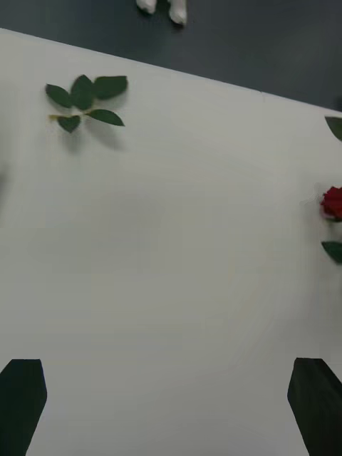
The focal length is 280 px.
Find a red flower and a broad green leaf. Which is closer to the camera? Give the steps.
Red flower: pixel (331, 203), depth ≈ 50.6 cm
Broad green leaf: pixel (102, 87), depth ≈ 39.2 cm
Comparison: 39.2 < 50.6
Closer: broad green leaf
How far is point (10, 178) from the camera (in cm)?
31.8
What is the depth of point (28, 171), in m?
0.328
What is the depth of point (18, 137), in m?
0.334
